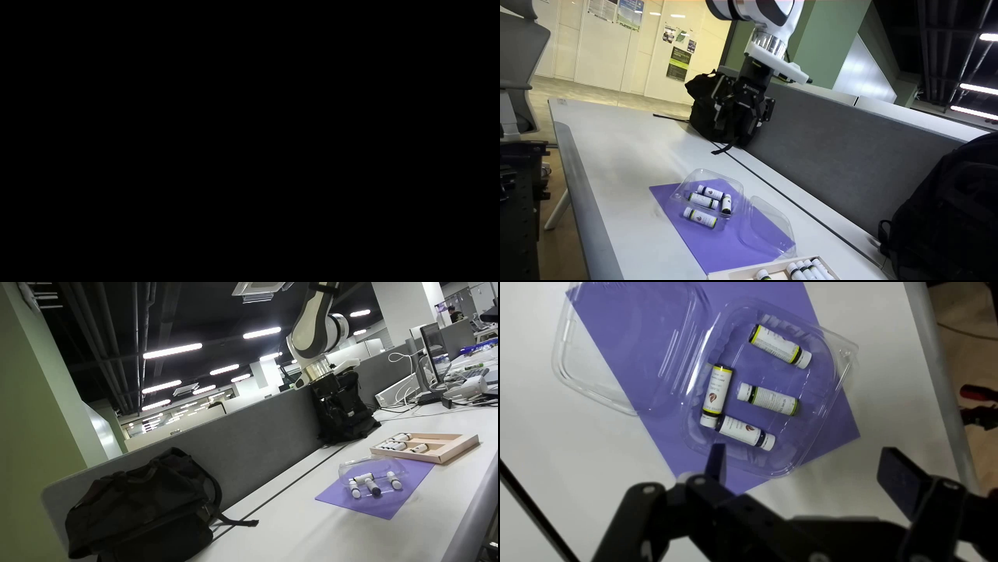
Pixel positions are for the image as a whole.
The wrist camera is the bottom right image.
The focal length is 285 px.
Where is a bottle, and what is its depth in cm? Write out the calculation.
Location: (743, 431)
Edge pixels: (717, 421), (773, 444)
Size in the image = √((773 - 717)² + (444 - 421)²) = 61 px
True size ≈ 8.0 cm
Distance from the camera = focal length × true size / size in the image = 285 × 8.0 / 61 = 37.4 cm
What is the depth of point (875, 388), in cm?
39.3
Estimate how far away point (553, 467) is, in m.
0.383
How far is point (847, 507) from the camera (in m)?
0.435
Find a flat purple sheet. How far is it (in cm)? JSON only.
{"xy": [839, 426], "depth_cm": 40.1}
